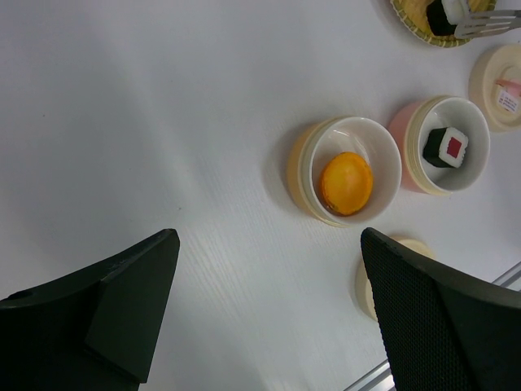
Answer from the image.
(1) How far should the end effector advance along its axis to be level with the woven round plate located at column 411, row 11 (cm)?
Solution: 32.2
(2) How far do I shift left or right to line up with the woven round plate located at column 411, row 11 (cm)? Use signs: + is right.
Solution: 16.8
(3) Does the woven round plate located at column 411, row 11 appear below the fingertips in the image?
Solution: no
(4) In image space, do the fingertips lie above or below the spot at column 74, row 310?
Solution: above
